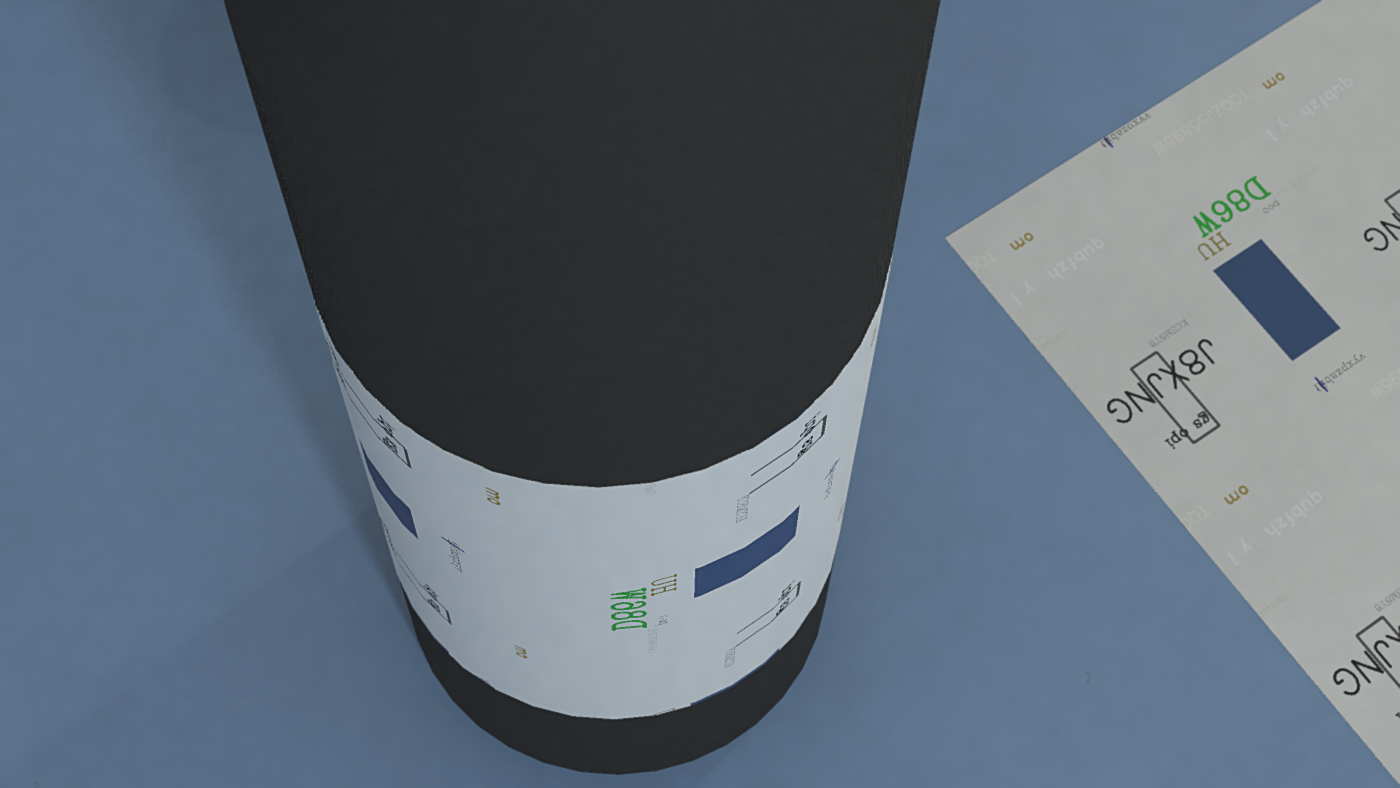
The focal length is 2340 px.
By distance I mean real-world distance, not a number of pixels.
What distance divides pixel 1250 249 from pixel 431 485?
0.793 feet

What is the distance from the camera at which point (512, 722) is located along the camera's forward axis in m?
0.456

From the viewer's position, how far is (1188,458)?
0.503 m

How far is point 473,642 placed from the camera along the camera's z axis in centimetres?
41.9

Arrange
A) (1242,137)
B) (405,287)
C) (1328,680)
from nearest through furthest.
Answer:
1. (405,287)
2. (1328,680)
3. (1242,137)

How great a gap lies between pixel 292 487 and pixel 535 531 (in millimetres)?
160

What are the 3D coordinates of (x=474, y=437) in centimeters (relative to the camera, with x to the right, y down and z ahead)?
(-3.1, 0.6, 32.3)

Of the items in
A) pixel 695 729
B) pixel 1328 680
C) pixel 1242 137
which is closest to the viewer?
pixel 695 729

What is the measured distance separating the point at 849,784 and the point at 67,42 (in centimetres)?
24.8

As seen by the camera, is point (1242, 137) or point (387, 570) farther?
point (1242, 137)

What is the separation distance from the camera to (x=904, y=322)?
1.692ft

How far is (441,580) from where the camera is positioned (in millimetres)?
396

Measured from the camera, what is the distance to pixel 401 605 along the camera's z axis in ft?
1.598

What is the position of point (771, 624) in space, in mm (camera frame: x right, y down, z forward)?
(13, 41, 421)

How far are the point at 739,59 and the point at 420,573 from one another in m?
0.175

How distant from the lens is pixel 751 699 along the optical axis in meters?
0.458

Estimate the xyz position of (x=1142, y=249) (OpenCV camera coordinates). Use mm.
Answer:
(99, -32, 524)

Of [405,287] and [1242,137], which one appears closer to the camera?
[405,287]

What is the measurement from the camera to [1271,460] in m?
0.503

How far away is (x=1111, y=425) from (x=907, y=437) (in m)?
0.044

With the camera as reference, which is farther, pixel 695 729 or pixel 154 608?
pixel 154 608

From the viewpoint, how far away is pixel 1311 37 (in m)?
0.547

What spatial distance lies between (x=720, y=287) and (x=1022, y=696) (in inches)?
8.74
